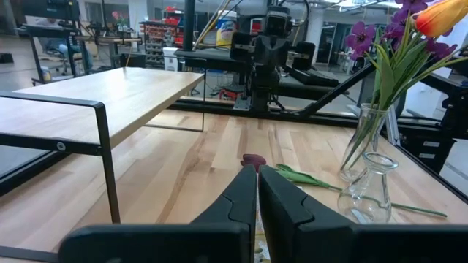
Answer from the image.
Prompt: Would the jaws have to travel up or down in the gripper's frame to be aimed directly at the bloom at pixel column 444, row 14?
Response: Up

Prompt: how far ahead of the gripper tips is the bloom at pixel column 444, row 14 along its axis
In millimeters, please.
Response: Roughly 191 mm

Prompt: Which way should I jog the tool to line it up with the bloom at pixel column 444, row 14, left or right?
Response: Right

